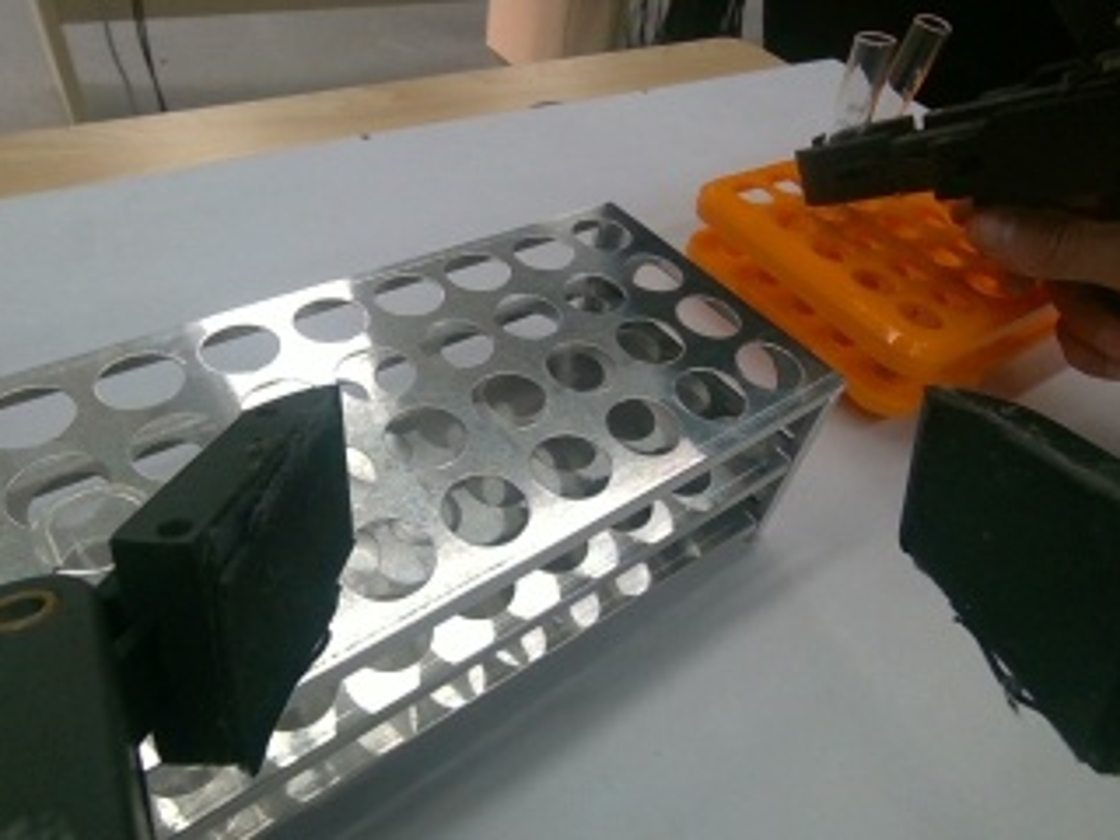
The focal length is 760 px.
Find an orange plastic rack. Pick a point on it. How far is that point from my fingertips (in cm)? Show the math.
Where the fingertips would meet: at (617, 433), depth ≈ 11.2 cm
Orange plastic rack: at (862, 271), depth ≈ 29.7 cm
Forward = object depth − fingertip depth = 29.7 − 11.2 = 18.5 cm
Right of the fingertips ≈ 11.3 cm
Down from the fingertips ≈ -6.0 cm
Distance = √(forward² + right² + down²) = √(18.5² + 11.3² + (-6.0)²) = 22.5 cm
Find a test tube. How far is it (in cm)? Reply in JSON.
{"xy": [866, 71], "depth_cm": 29.0}
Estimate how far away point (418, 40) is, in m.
2.25
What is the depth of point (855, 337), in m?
0.28
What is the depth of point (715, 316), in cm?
22.9
